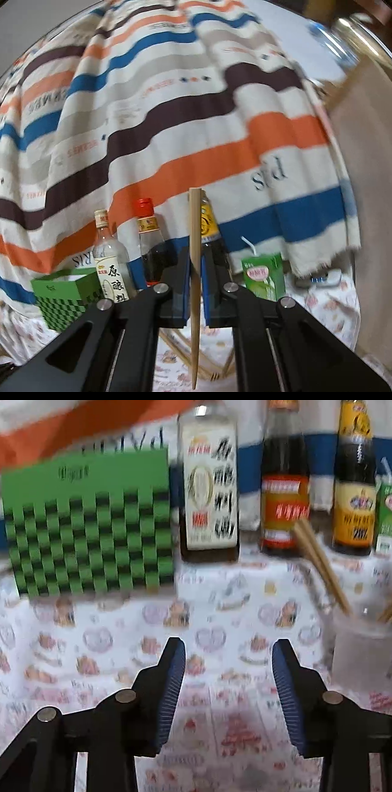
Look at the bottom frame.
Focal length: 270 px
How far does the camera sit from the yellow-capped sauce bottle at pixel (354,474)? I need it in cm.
about 27.9 cm
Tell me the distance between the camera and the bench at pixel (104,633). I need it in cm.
about 29.6 cm
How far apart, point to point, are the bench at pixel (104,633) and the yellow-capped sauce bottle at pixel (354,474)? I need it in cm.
about 36.5 cm
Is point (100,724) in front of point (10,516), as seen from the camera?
yep
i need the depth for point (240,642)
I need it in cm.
about 32.4 cm
